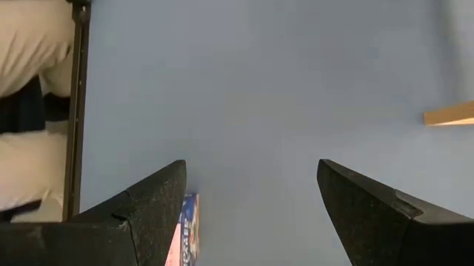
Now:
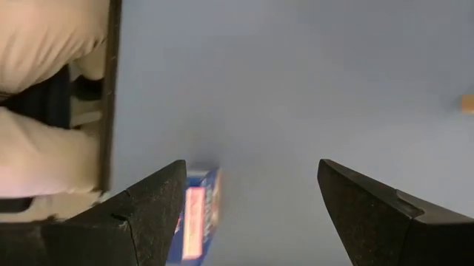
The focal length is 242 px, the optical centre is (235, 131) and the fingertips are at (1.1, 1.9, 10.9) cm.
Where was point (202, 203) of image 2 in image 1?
[180, 237]
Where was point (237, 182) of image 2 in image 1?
[216, 210]
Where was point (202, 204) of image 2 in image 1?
[180, 237]
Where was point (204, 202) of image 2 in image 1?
[183, 235]
